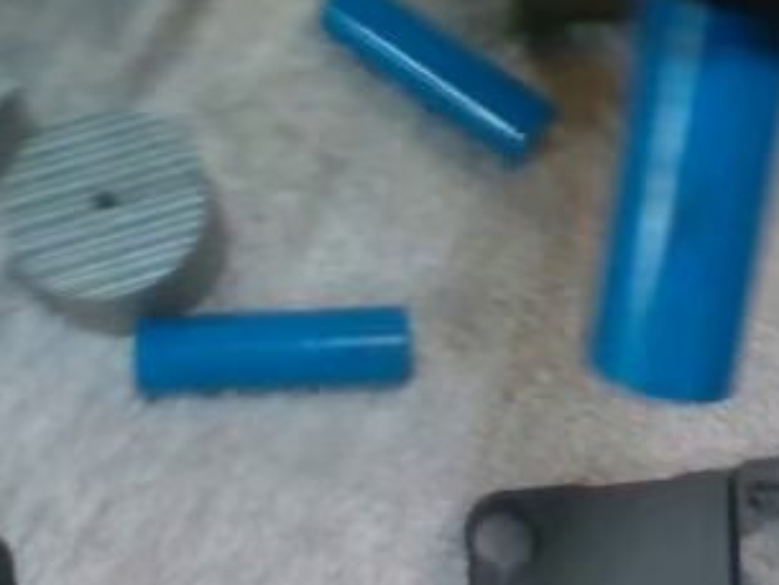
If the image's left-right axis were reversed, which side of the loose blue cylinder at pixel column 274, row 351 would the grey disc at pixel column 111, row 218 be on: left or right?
right
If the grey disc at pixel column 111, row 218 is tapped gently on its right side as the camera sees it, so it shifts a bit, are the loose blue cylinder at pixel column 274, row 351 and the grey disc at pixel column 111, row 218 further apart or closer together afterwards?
further apart
